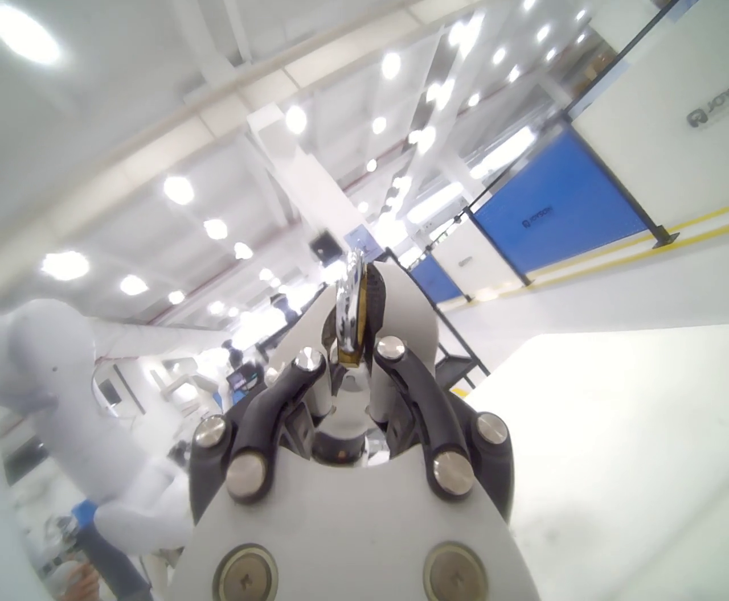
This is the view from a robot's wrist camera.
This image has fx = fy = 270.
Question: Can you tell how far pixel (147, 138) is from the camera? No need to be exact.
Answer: 2.3 m

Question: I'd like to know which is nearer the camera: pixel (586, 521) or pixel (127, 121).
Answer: pixel (586, 521)

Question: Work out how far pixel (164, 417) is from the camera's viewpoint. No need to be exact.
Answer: 4.8 m

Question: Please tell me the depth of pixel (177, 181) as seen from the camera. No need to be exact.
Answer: 2.8 m

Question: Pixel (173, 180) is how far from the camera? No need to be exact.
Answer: 2.8 m

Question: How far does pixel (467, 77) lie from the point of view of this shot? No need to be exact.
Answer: 3.5 m

